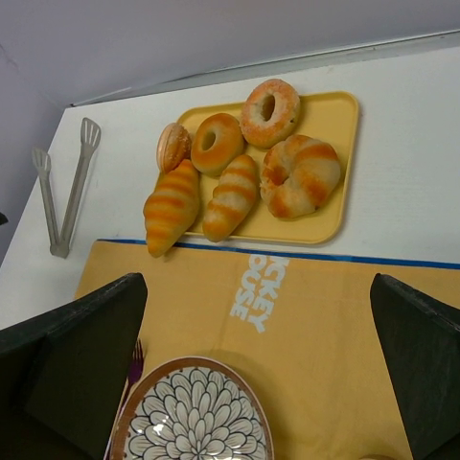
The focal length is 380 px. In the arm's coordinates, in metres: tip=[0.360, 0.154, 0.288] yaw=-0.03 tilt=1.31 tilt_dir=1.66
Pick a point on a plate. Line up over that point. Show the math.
Plate: pixel (194, 409)
Spot straight below the gripper: (375, 353)
Offset right in the picture: about -0.212 m
Offset up in the picture: about -0.054 m
Picture right, in the arm's axes = (cos(yaw), sin(yaw)) = (cos(-0.03), sin(-0.03)) = (1.000, -0.030)
Picture up, in the arm's axes = (-sin(yaw), cos(yaw)) = (0.030, 1.000)
Move = offset right * picture right + offset up * picture up = -0.212 * (1.000, -0.030) + (-0.054) * (0.030, 1.000) = (-0.214, -0.048) m
Goal = tip + move = (0.360, 0.154) + (-0.214, -0.048) = (0.146, 0.106) m
Distance to move = sqrt((-0.214)^2 + (-0.048)^2) = 0.219 m
Lined up already (within 0.02 m)? 0.219 >= 0.02, so no
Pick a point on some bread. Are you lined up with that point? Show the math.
Bread: pixel (236, 192)
Spot straight below the gripper: (375, 353)
Offset right in the picture: about -0.143 m
Offset up in the picture: about 0.202 m
Picture right, in the arm's axes = (cos(yaw), sin(yaw)) = (cos(-0.03), sin(-0.03)) = (1.000, -0.030)
Picture up, in the arm's axes = (-sin(yaw), cos(yaw)) = (0.030, 1.000)
Move = offset right * picture right + offset up * picture up = -0.143 * (1.000, -0.030) + 0.202 * (0.030, 1.000) = (-0.137, 0.206) m
Goal = tip + move = (0.360, 0.154) + (-0.137, 0.206) = (0.223, 0.360) m
Distance to move = sqrt((-0.137)^2 + 0.206^2) = 0.247 m
Lined up (within 0.02 m)? 0.247 >= 0.02, so no
